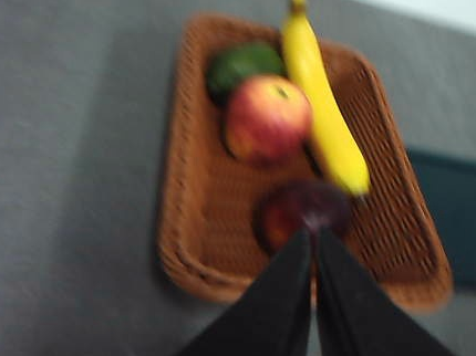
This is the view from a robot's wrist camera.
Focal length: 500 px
Input: Give the straight-line distance between the wicker basket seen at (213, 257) and the tool tip. Give it in inches.
Output: 9.5 in.
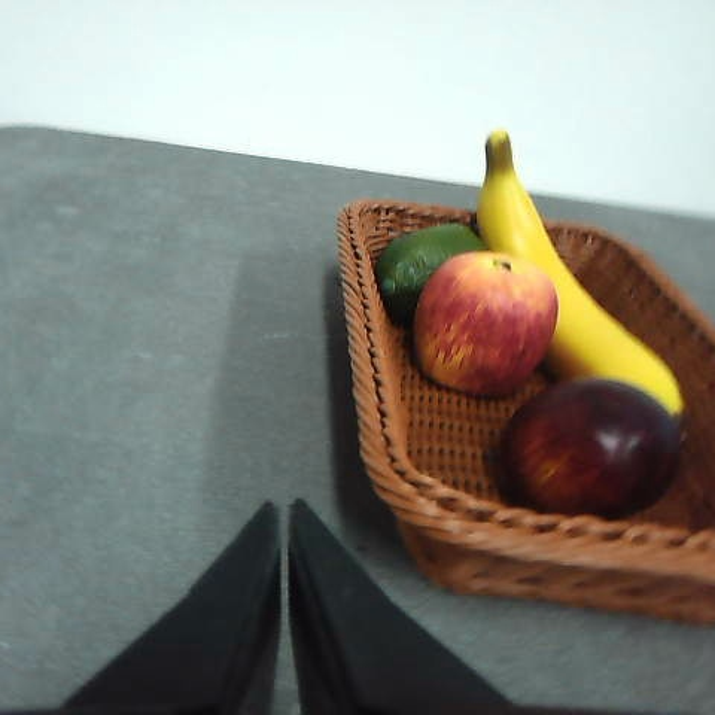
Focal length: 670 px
Input: Give the straight-line distance between the banana and the tool tip. Give it in inches.
Output: 10.9 in.
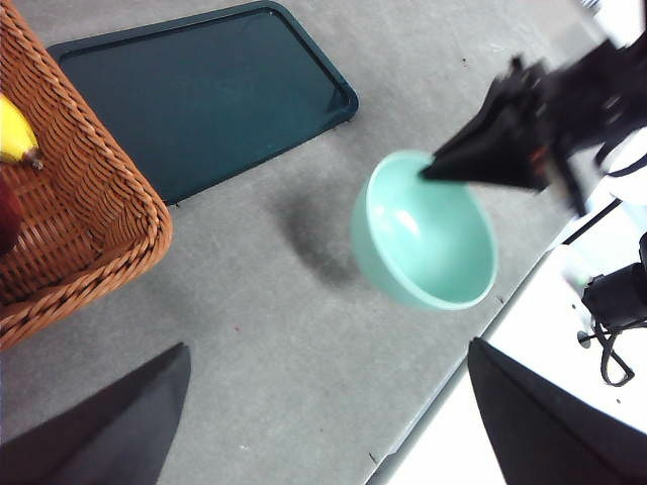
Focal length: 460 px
Input: Give the straight-line distance between the dark teal tray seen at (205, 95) and the tool tip. Give it in inches.
Output: 14.1 in.
